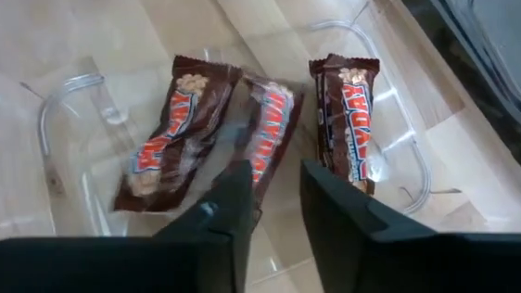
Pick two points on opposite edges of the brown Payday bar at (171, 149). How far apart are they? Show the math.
Real size ≈ 8.8 cm
Edge pixels: (145, 210), (211, 63)
Apparent size = √((211 - 145)² + (210 - 63)²) = 161 px
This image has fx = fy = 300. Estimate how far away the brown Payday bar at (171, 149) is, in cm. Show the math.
Depth = focal length × real size / apparent size = 300 × 8.8 / 161 = 16.4 cm
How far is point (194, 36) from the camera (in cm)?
20.8
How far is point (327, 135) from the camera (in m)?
0.177
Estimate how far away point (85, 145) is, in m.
0.179
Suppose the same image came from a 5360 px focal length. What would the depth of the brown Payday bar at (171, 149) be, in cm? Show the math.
Depth = focal length × real size / apparent size = 5360 × 8.8 / 161 = 293.0 cm
